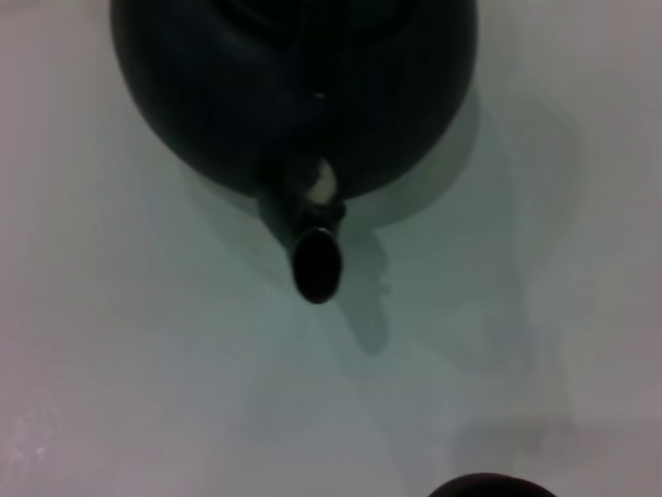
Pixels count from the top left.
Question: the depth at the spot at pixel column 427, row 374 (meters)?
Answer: Looks like 0.257 meters.

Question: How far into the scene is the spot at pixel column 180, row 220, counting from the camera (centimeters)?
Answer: Depth: 26.0 centimeters.

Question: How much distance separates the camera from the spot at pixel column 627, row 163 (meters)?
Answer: 0.301 meters or so.

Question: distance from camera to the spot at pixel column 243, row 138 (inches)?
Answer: Its depth is about 7.9 inches.

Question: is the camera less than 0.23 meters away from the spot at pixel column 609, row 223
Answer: No

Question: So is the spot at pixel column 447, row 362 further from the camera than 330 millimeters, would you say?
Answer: No

